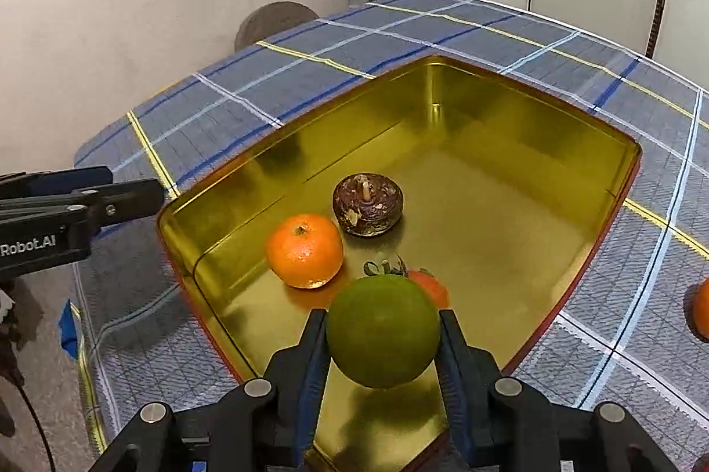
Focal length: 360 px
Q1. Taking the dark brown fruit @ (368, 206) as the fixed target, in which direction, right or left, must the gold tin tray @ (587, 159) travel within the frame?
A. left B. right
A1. A

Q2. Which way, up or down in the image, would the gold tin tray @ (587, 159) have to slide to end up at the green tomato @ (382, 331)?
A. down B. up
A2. A

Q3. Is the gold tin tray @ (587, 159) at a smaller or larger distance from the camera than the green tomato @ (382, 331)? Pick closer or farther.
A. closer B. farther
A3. B

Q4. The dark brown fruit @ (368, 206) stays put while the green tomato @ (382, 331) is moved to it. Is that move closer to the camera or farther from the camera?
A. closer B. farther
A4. B

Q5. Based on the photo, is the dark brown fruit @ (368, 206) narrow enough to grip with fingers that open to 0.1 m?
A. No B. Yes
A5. B

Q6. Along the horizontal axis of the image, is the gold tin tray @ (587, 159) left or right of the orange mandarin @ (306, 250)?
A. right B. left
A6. A

